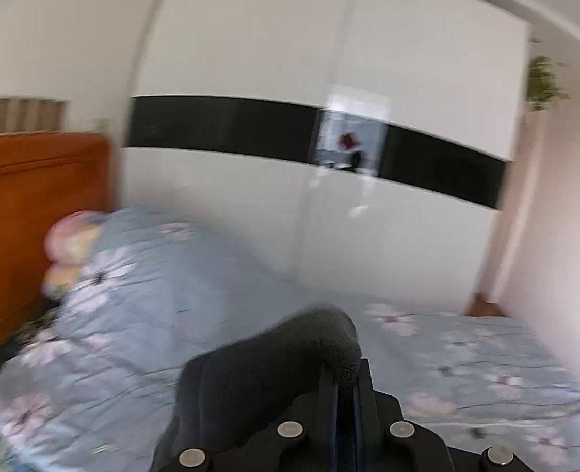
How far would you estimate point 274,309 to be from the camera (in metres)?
1.032

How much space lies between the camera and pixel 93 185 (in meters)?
1.224

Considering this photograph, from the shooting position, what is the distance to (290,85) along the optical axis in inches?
54.15

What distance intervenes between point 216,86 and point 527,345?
1856mm

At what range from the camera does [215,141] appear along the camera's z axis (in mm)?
1475

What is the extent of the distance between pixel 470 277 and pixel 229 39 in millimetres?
1751

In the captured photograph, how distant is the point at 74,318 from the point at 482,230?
1.777 metres

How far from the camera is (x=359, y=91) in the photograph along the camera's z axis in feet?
4.422

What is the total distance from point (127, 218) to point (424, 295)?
1.427m

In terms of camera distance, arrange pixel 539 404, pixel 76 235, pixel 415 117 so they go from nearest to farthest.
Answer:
pixel 539 404 < pixel 76 235 < pixel 415 117

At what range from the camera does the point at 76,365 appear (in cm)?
61.4

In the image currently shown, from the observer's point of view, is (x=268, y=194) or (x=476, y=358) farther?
(x=268, y=194)

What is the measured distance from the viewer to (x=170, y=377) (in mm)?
681

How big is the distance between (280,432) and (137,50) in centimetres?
183.0

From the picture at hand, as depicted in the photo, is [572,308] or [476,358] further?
[572,308]

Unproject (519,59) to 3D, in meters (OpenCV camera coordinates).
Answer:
(1.152, -1.005, 1.170)

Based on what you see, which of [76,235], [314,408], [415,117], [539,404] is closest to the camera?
[314,408]

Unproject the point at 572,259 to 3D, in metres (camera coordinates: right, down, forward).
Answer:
(1.793, 0.087, 1.440)

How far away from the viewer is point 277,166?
4.830 ft

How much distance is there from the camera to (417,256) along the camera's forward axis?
1.493m

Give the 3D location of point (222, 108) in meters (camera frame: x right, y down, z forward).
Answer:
(-0.338, -0.615, 1.431)

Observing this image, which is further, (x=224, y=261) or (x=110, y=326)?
(x=224, y=261)

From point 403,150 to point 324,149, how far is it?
0.371m
